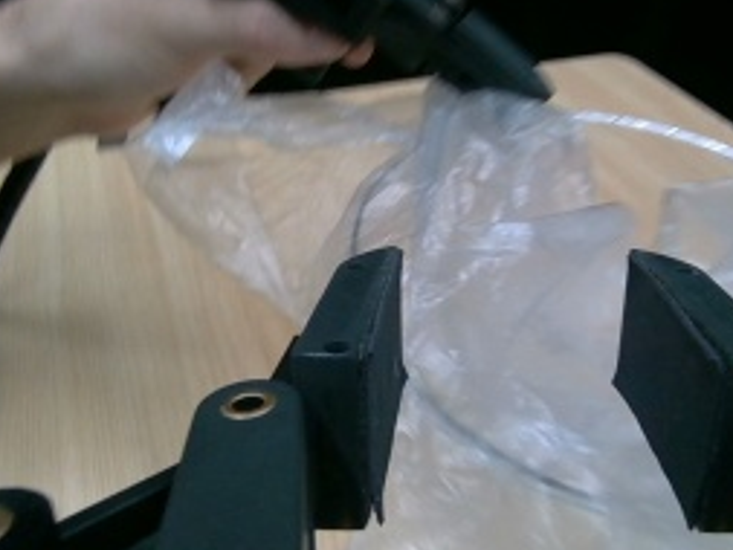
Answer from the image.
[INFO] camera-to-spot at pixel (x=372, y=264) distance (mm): 99
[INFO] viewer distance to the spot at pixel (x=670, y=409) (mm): 81
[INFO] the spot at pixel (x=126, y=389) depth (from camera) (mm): 337
